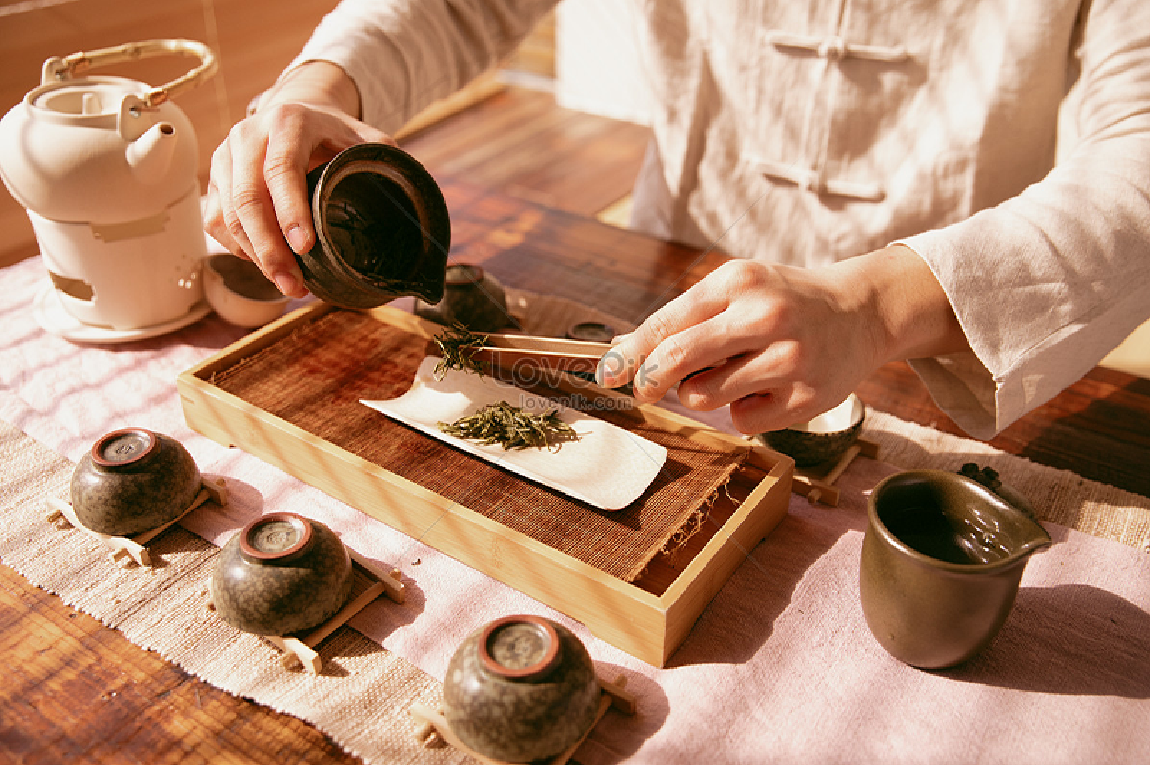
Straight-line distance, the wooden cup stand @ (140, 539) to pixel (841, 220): 52.2 centimeters.
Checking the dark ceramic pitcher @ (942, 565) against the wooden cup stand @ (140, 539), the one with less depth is the dark ceramic pitcher.
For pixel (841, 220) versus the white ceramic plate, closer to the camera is the white ceramic plate.
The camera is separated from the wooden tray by 53.7 centimeters.
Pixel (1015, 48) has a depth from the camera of 67.9 centimeters.
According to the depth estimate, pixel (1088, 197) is 57.3 centimeters from the camera.
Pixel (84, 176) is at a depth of 64.9 centimeters.
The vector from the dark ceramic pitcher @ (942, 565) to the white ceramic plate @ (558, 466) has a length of 21.1 centimeters.
